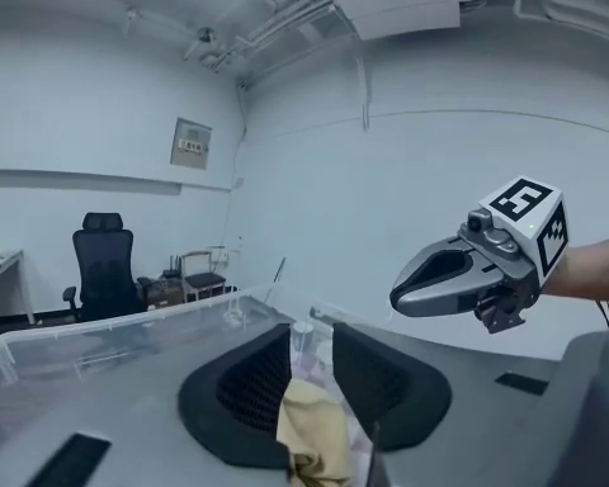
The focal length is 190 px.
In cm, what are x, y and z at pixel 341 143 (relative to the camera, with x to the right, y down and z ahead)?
(34.0, -90.6, 159.4)

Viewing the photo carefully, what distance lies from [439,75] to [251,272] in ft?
9.36

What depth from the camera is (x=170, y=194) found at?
1.96 metres

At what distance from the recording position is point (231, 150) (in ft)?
7.79

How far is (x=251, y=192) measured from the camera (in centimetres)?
235.6

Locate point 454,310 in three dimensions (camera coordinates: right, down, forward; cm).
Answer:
(13.4, 6.2, 14.3)

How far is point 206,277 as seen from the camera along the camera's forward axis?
2.08 metres

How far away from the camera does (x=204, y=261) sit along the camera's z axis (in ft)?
7.20

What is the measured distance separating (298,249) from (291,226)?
0.842 feet

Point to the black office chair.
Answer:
[103,264]

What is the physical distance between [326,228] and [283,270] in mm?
716

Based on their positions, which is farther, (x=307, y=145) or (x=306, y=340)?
(x=307, y=145)

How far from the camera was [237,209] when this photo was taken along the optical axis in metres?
2.55

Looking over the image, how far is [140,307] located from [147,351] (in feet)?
4.96

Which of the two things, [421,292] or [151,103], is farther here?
[151,103]

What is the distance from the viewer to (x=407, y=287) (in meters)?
0.18

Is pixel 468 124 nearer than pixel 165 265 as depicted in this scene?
Yes

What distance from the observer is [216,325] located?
38.4 centimetres
